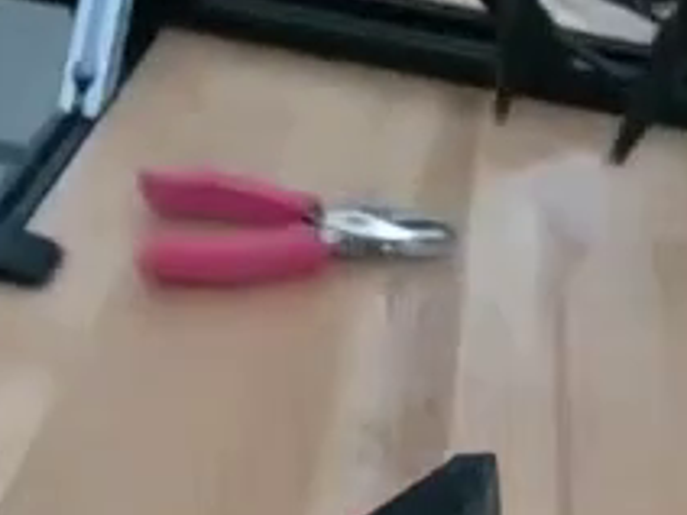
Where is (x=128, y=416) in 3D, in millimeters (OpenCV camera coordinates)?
(-72, 56, 394)

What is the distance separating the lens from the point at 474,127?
592mm

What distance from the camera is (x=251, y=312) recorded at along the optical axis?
0.446 m

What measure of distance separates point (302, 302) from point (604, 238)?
0.161 m

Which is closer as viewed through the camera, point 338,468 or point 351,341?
point 338,468

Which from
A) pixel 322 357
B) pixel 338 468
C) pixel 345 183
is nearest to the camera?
pixel 338 468

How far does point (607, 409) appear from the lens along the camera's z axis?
415 millimetres

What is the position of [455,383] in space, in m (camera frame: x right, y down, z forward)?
(0.045, 0.050, 0.421)

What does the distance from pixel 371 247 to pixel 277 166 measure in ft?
0.263

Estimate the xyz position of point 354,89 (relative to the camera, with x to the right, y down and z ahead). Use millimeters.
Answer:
(9, -95, 615)

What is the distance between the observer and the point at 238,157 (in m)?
0.542

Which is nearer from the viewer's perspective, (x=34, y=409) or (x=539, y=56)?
(x=34, y=409)

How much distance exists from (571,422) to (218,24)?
13.56 inches

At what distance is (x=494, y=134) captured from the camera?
0.591m

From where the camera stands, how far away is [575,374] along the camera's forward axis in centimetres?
43.2

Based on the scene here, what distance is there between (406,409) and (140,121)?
0.750 feet

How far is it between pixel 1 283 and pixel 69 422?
0.274 ft

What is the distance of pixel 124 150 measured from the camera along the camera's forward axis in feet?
1.762

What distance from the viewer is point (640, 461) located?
0.392 metres

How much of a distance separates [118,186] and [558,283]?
0.203m

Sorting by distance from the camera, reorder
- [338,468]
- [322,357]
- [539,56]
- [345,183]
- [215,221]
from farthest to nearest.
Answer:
[539,56], [345,183], [215,221], [322,357], [338,468]

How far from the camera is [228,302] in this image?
451 mm

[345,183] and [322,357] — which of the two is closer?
[322,357]
